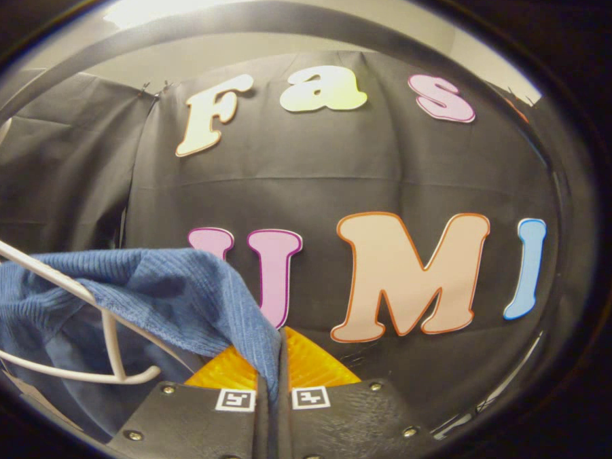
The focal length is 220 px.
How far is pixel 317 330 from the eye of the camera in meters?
0.43

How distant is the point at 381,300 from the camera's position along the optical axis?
1.322ft

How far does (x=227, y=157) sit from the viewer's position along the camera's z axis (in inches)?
20.62

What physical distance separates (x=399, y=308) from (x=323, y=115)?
54.3 centimetres

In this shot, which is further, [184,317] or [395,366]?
[395,366]

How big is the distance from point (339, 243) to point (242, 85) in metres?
0.67

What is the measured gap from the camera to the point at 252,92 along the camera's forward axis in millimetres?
548

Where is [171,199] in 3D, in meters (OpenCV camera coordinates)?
(-0.394, -0.109, 0.546)

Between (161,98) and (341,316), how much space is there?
3.938 feet

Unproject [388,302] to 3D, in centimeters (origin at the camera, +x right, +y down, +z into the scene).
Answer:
(17.5, 16.5, 40.1)

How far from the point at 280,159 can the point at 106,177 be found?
2.026 feet

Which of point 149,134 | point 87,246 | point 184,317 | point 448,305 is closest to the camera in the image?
point 184,317

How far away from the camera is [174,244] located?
0.52 m

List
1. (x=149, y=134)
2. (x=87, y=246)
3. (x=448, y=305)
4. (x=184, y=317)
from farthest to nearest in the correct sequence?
(x=149, y=134) > (x=87, y=246) > (x=448, y=305) > (x=184, y=317)

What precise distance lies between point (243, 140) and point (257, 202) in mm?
216

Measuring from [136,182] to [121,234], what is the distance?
22.8cm

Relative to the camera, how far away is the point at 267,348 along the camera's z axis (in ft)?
0.30

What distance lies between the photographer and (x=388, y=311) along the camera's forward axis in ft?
1.32

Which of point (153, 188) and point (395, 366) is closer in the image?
point (395, 366)

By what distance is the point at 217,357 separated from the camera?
0.284ft

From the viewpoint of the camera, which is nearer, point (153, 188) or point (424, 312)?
point (424, 312)

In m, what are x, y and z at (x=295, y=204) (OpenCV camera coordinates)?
(-0.023, -0.063, 0.464)

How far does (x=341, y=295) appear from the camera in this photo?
0.42 meters
